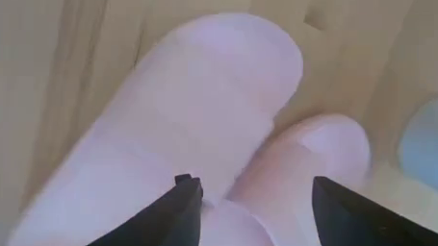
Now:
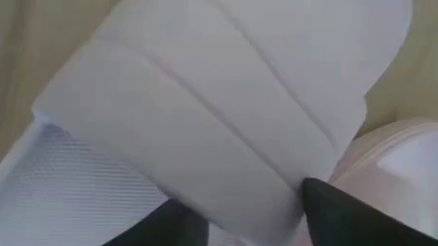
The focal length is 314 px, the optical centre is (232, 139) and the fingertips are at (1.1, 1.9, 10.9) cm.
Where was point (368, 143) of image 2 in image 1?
[295, 126]
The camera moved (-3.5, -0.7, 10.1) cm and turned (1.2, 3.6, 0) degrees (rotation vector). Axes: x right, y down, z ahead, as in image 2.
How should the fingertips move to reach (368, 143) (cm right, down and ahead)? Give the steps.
Match in image 1: (295, 126)
Lens distortion: small
Without the rotation = (295, 126) rotated by (-1.2, -3.6, 0) degrees = (275, 133)
Disparity in x = 275 − 368 = -93 px
Pixels from centre = 275 − 232 = 43 px
Depth = (focal length × move right − pixels from centre × move ahead) / disparity = (314 × (-3.5) − 43 × 10.1) / (-93) = (-1099 − 434.3) / (-93) = -1533.3 / (-93) = 16.5 cm
Right of the camera = (x − centre x) × depth / focal length = (368 − 232) × 16.5 / 314 = 7.1 cm
Down from the camera = (y − centre y) × depth / focal length = (143 − 139) × 16.5 / 314 = 0.2 cm
Offset = (right, down, depth) − fingertips = (7.1, 0.2, 16.5) − (1.1, 1.9, 10.9) = (6.0, -1.7, 5.6) cm
Between the fingers? no
